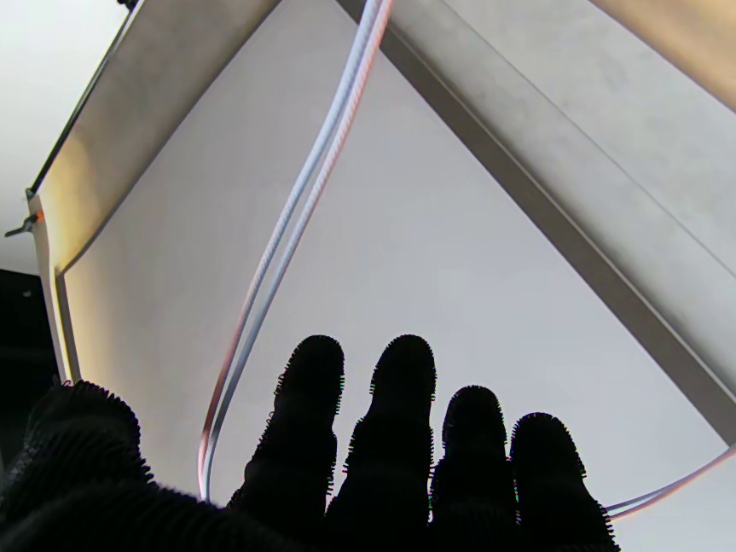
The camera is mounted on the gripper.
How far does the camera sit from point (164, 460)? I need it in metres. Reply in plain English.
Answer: Looking through the camera, point (164, 460) is about 0.690 m away.
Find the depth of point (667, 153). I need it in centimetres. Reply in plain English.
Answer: The depth of point (667, 153) is 40.6 cm.
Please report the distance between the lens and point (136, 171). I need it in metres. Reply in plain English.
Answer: The depth of point (136, 171) is 0.919 m.
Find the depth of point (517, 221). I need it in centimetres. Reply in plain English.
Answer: From where the picture was taken, point (517, 221) is about 47.1 cm away.
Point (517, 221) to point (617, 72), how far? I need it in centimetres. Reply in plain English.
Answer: Point (517, 221) and point (617, 72) sit about 16.1 cm from each other.
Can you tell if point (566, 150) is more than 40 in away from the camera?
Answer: No
